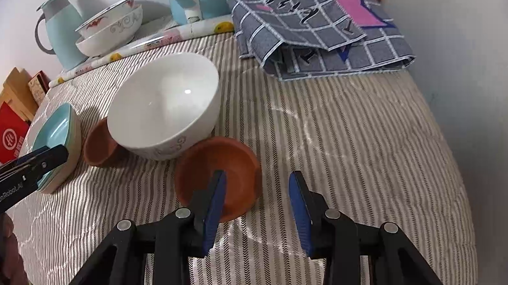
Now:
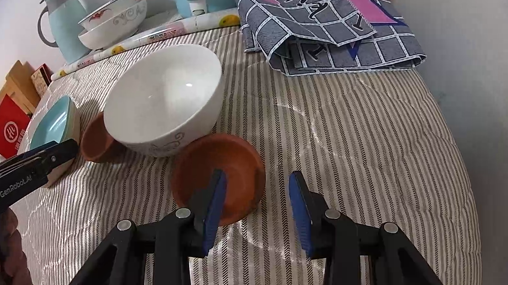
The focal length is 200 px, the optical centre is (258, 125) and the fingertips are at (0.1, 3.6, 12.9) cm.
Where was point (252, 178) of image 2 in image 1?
[249, 179]
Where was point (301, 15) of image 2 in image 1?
[293, 21]
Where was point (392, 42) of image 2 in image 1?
[381, 44]
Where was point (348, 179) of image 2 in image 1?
[339, 176]
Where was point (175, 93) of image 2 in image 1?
[173, 100]
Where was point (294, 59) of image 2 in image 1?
[287, 64]
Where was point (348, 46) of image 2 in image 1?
[339, 50]
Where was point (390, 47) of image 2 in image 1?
[379, 49]
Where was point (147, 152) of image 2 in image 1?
[150, 156]
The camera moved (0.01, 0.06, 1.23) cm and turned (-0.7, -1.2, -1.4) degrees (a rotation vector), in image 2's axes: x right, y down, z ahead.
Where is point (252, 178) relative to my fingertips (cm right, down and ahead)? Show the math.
Match in image 1: (249, 179)
Lens distortion: small
With the camera's turn undone = (249, 179) rotated by (0.7, 1.2, 1.4) degrees = (252, 176)
Shift in y = 176 − 178 = -2 px, too small to triangulate
Depth by eye ≈ 14.3 cm
Right of the camera = (x − centre x) × depth / focal length = (252 − 258) × 14.3 / 200 = -0.4 cm
Down from the camera = (y − centre y) × depth / focal length = (178 − 125) × 14.3 / 200 = 3.8 cm
Offset = (right, down, depth) − fingertips = (-0.4, 3.8, 14.3) − (0.1, 3.6, 12.9) = (-0.5, 0.2, 1.4) cm
If I closed now, would that point be between the fingertips? maybe
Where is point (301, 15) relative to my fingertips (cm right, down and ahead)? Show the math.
Match in image 1: (293, 21)
Lens distortion: too large to triangulate
Depth by eye ≈ 24.5 cm
Right of the camera ≈ 6.0 cm
Down from the camera ≈ -15.3 cm
Offset = (right, down, depth) − fingertips = (6.0, -15.3, 24.5) − (0.1, 3.6, 12.9) = (5.9, -18.9, 11.6) cm
If I closed now, would that point be between the fingertips? no
